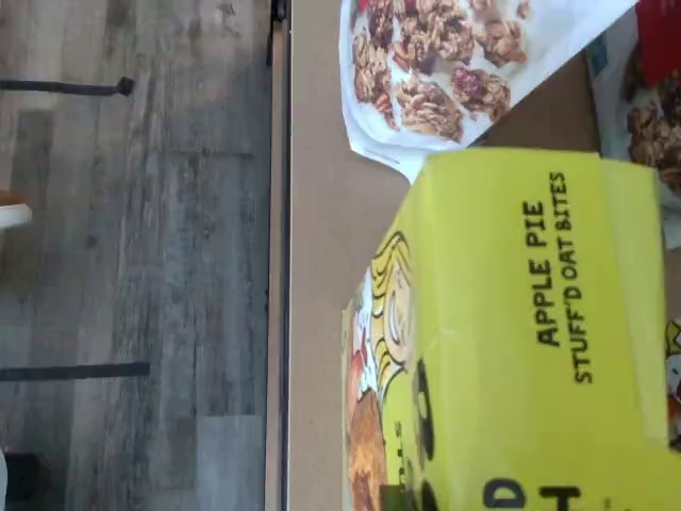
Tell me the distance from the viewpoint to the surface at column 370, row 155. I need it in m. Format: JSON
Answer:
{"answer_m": 0.286}
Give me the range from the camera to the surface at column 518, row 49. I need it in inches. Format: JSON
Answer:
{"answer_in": 7.6}
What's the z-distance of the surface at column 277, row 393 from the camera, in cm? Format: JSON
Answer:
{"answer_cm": 88.9}
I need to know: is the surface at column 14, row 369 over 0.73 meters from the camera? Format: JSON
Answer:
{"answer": true}
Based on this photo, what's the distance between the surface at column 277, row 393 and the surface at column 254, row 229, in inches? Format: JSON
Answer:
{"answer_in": 11.0}
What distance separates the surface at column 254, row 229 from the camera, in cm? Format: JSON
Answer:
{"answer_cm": 103.2}
